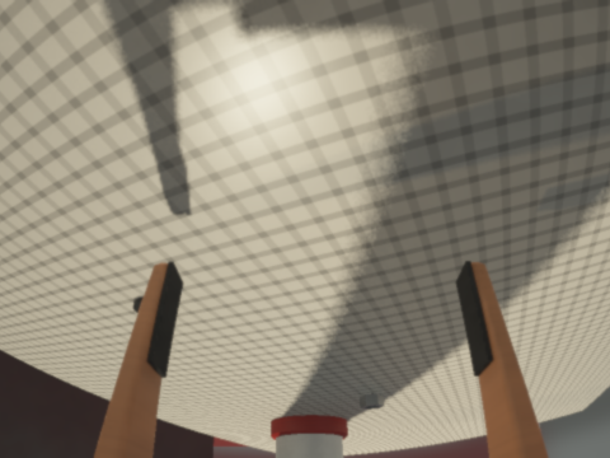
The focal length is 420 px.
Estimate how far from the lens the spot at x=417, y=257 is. Roughly 17.1 centimeters
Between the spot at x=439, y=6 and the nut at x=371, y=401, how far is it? Roughly 33.0 centimeters
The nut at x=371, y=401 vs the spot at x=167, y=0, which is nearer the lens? The spot at x=167, y=0
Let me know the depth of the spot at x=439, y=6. Roughly 8.6 centimeters
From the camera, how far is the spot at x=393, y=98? Roughly 10.9 centimeters
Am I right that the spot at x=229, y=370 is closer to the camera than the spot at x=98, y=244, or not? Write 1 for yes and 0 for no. 0
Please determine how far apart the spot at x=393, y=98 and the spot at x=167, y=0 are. Roughly 6.5 centimeters
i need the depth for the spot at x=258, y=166 Roughly 12.9 centimeters
